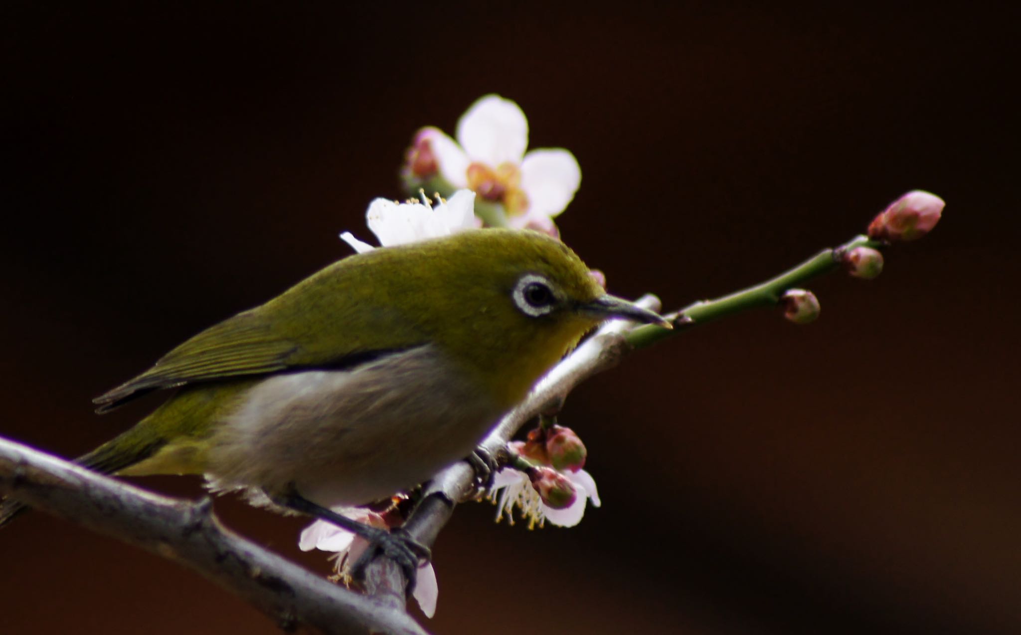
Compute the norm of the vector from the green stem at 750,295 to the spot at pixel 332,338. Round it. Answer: 7 cm
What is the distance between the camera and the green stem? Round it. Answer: 21 cm
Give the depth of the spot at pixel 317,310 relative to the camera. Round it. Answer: 23 cm
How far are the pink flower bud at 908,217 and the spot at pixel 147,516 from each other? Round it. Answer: 12 cm
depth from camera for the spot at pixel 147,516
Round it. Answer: 15 cm
